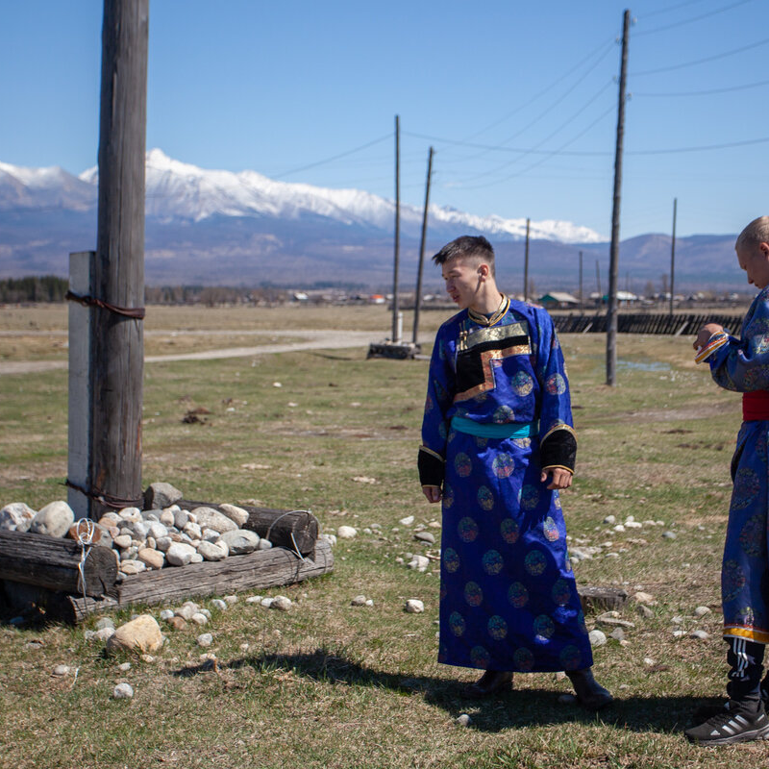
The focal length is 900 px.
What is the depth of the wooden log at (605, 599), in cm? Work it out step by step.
Edges: (580, 599), (627, 599)
True size ≈ 28.1 cm
Size in pixels = 627 − 580 = 47 px
Distance from the camera = focal length × true size ÷ size in pixels = 900 × 28.1 ÷ 47 = 538.1 cm
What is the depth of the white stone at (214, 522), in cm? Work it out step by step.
Edges: (191, 511), (238, 527)
True size ≈ 35.0 cm
Size in pixels = √((238 − 191)² + (527 − 511)²) = 50 px
Distance from the camera = focal length × true size ÷ size in pixels = 900 × 35.0 ÷ 50 = 630.0 cm
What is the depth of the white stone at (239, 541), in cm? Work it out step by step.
Edges: (219, 540), (260, 537)
True size ≈ 27.6 cm
Size in pixels = √((260 − 219)² + (540 − 537)²) = 41 px
Distance from the camera = focal length × true size ÷ size in pixels = 900 × 27.6 ÷ 41 = 605.9 cm
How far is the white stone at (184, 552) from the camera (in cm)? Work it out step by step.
Edges: (165, 555), (202, 557)
True size ≈ 24.0 cm
Size in pixels = √((202 − 165)² + (557 − 555)²) = 37 px
Distance from the camera = focal length × true size ÷ size in pixels = 900 × 24.0 ÷ 37 = 583.8 cm
